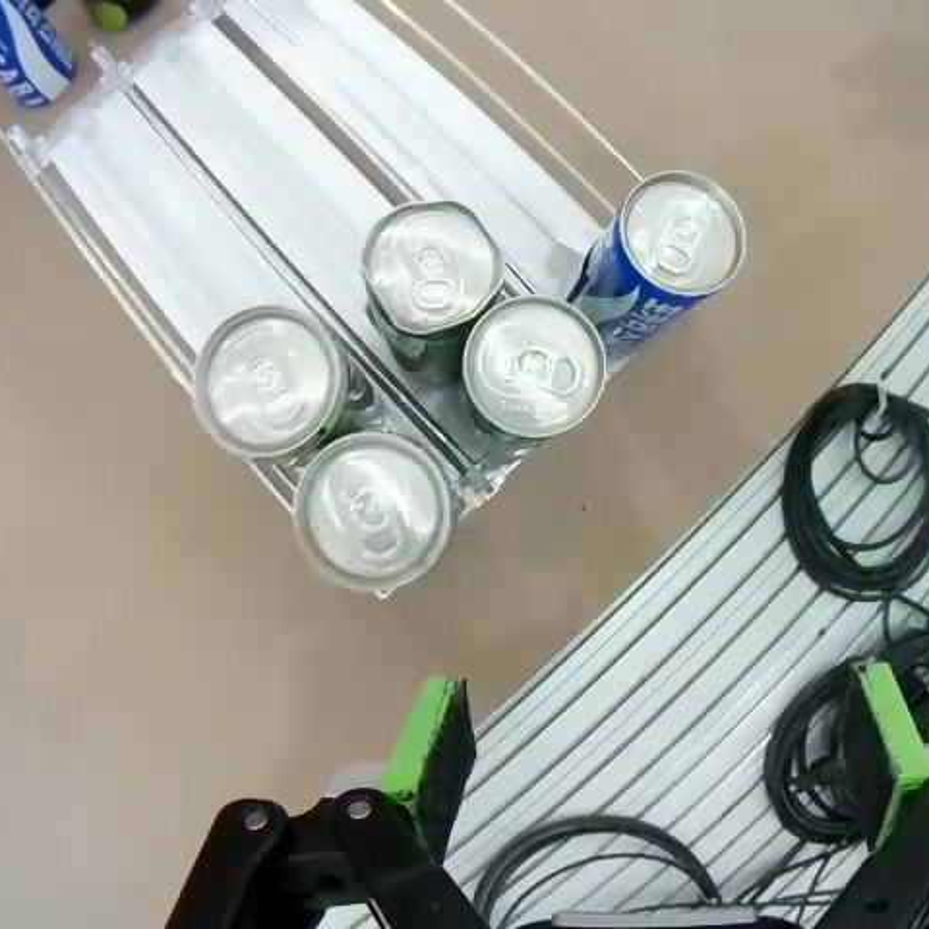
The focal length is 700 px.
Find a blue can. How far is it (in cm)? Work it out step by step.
Pixel: (670, 250)
Opposite edges: (621, 209), (692, 304)
Size in pixels = √((692 - 621)² + (304 - 209)²) = 119 px
Real size ≈ 4.5 cm
Depth = focal length × real size / size in pixels = 700 × 4.5 / 119 = 26.5 cm
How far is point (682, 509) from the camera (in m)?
0.401
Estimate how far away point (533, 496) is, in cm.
38.7
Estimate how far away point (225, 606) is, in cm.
35.9
